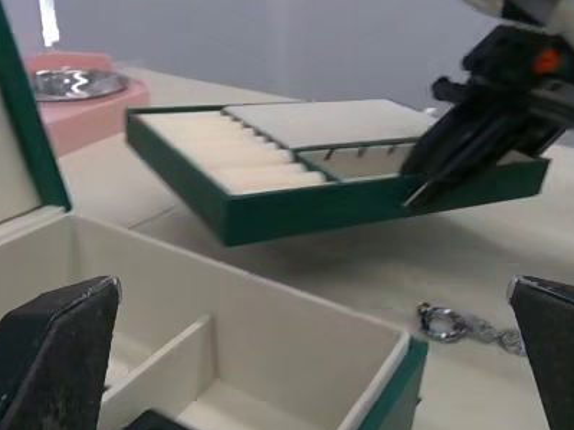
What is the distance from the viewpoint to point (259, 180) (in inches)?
11.46

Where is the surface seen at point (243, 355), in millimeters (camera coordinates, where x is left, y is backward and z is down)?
(18, -232, 58)

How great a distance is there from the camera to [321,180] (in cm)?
30.0

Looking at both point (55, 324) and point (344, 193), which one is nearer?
point (55, 324)

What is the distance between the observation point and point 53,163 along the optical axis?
26.1 cm

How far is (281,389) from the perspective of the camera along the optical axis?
8.95 inches

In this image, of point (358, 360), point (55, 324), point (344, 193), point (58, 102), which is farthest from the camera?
point (58, 102)

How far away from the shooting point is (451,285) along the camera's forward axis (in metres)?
0.328

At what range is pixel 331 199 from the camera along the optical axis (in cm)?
27.7

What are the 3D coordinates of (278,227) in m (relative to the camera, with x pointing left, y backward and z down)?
(0.004, -0.272, 0.006)

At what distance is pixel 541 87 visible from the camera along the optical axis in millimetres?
275

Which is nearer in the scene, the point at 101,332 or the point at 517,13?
the point at 101,332

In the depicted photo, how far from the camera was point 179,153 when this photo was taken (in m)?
0.303

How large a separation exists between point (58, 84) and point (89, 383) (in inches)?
21.90

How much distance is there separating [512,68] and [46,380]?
0.265 m

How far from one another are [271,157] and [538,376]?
0.242 metres

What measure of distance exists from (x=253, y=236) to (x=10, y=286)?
0.357 ft

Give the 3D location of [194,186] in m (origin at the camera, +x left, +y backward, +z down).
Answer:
(0.046, -0.285, -0.014)

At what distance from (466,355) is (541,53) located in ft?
0.482

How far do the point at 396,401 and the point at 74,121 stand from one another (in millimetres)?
432

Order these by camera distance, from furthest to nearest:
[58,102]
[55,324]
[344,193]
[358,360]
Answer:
[58,102] > [344,193] > [358,360] > [55,324]

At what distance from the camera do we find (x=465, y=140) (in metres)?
0.290
